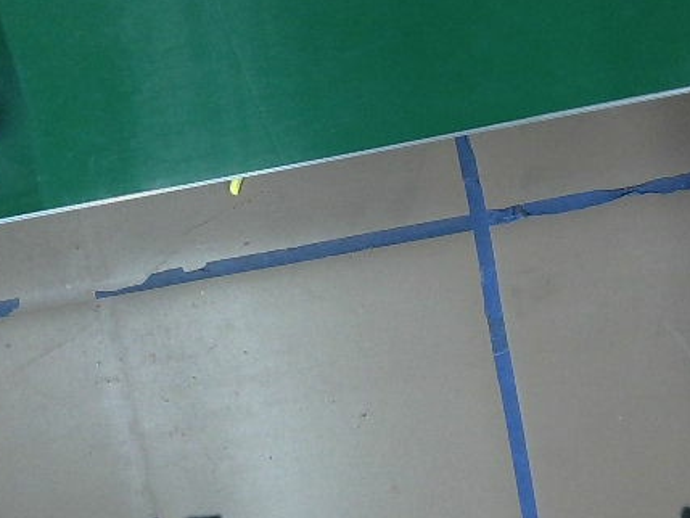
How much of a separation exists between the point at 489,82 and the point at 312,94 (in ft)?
0.31

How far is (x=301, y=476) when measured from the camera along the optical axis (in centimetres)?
49.4

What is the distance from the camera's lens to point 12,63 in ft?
1.36

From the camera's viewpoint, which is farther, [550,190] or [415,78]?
[550,190]

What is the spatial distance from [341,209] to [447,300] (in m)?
0.09

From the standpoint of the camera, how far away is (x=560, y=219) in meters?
0.46

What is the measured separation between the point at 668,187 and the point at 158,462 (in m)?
0.38

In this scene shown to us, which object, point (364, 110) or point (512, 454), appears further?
point (512, 454)

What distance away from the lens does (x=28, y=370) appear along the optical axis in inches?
20.00

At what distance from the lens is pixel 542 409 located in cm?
47.2

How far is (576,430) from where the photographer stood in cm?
47.0

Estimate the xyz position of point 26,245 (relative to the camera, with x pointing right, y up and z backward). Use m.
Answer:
(-0.207, 0.009, -0.500)

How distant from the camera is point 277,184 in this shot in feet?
1.57

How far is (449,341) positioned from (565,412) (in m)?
0.09

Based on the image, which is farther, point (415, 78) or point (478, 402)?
point (478, 402)

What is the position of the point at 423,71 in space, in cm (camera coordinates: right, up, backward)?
(4.2, 9.9, -39.0)

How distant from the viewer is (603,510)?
1.552 ft

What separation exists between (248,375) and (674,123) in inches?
12.33

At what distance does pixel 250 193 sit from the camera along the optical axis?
0.48m

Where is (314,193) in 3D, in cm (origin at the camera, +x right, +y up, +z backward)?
(-1.9, 4.1, -47.5)

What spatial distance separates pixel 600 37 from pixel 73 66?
281mm
